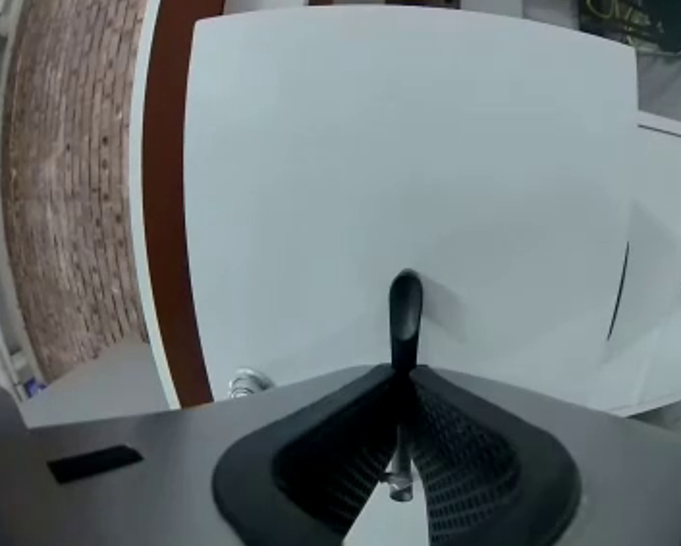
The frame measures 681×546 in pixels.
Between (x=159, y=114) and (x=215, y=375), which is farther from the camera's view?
(x=159, y=114)

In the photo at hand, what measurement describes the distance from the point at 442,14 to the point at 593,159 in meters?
0.070

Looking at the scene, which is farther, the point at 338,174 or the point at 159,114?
the point at 159,114

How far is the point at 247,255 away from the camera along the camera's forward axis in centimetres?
10.1

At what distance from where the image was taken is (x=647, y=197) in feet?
0.493

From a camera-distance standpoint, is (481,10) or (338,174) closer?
(338,174)

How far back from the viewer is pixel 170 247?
0.676ft

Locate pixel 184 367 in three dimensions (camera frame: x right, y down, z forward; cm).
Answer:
(-12.5, 7.6, 22.9)

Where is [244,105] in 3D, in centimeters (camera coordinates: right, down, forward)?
(-3.3, -5.3, 8.6)

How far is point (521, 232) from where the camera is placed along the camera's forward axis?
0.270 ft

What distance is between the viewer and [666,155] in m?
0.135

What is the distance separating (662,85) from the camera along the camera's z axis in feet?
0.902

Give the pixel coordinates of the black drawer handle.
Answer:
(404, 309)

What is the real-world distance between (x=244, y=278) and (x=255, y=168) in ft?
0.124

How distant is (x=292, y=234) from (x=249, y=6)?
0.750 ft

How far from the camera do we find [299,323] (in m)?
0.106

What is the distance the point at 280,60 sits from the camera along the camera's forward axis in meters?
0.079

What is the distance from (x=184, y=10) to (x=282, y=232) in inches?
8.13
